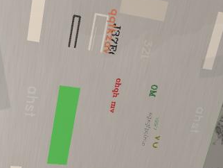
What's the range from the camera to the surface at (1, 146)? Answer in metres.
I'd estimate 0.275 metres.

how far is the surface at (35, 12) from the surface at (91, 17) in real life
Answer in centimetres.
Approximately 4.5 centimetres.

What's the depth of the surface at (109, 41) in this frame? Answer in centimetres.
About 28.3 centimetres.

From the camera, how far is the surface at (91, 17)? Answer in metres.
Looks like 0.273 metres.

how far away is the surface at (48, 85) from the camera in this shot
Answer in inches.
Roughly 10.8 inches.

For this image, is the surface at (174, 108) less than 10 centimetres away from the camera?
nope

